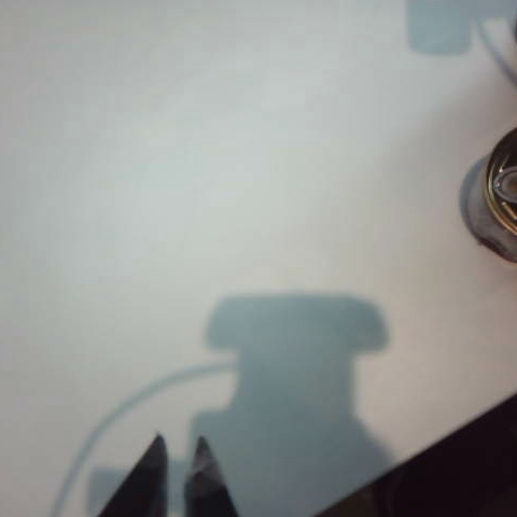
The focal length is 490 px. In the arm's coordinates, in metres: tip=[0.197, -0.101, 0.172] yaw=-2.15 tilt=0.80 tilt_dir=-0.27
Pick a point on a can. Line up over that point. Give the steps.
Can: at (514, 193)
Where the gripper would land: (301, 413)
Offset right in the image ≈ 0.092 m
Offset up in the image ≈ 0.089 m
Image right, in the arm's axes = (cos(yaw), sin(yaw)) = (cos(-2.15), sin(-2.15)) = (-0.547, -0.837)
Image up, in the arm's axes = (-sin(yaw), cos(yaw)) = (0.837, -0.547)
Move = offset right × image right + offset up × image up = 0.092 × (-0.547, -0.837) + 0.089 × (0.837, -0.547) = (0.024, -0.126) m
New position = tip + move = (0.197, -0.101) + (0.024, -0.126) = (0.221, -0.227) m
Distance to move = √(0.024² + (-0.126)²) = 0.128 m
Already lined up (within 0.02 m)? 0.128 ≥ 0.02, so no
